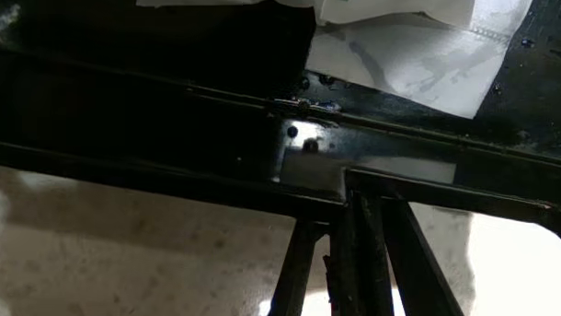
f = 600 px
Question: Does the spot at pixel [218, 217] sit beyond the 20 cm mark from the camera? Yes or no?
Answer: no

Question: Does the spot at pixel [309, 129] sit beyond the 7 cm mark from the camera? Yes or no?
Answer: yes

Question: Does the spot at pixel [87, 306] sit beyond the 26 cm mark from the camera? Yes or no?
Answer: no

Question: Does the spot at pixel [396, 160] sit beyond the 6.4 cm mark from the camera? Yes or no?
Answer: yes

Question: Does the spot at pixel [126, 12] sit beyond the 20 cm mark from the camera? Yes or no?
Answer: no

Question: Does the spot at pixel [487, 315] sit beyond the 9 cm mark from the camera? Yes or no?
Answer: yes

